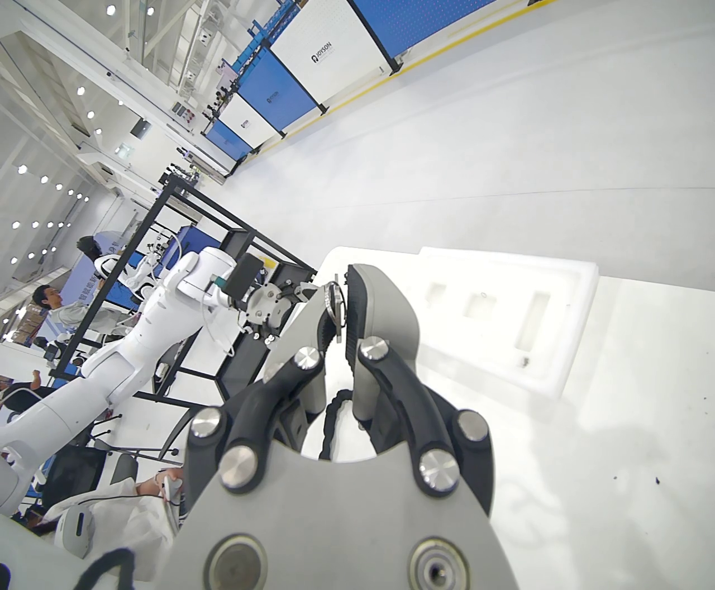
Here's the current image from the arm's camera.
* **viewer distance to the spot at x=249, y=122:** 514.5 cm
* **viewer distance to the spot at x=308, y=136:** 431.4 cm
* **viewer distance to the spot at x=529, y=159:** 131.0 cm
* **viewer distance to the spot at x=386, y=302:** 10.0 cm
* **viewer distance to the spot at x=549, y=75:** 146.6 cm
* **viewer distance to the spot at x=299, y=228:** 284.5 cm
